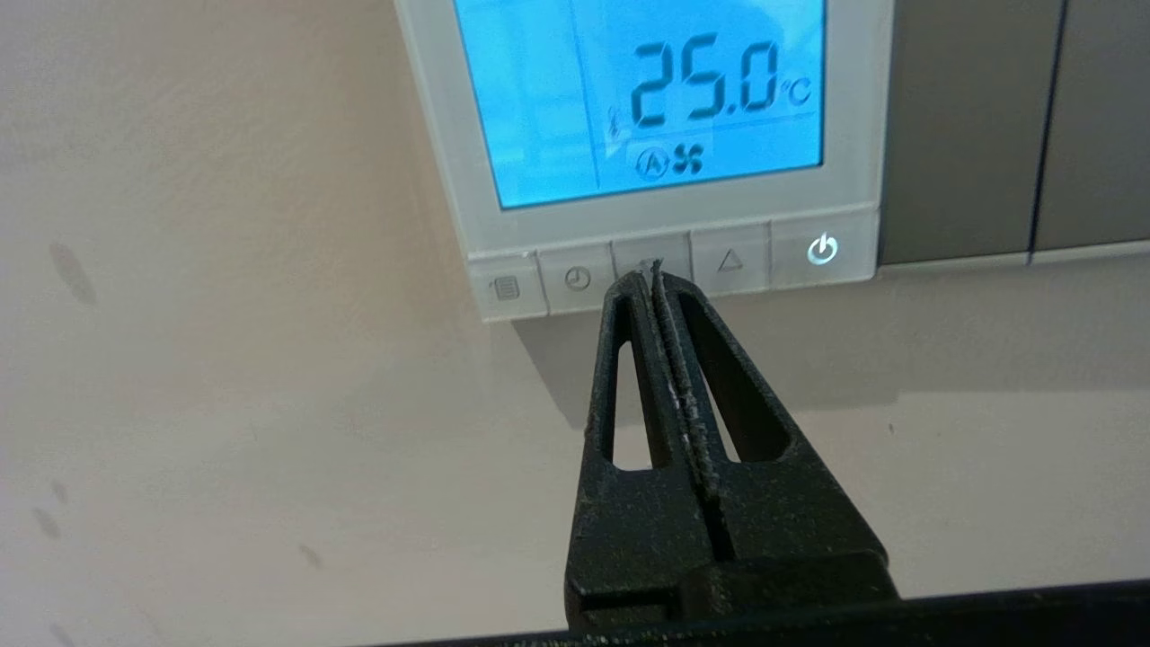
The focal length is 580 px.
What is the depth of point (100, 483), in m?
0.19
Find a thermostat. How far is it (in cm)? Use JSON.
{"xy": [657, 127], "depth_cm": 10.8}
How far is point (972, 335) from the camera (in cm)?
13.8
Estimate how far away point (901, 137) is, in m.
0.11
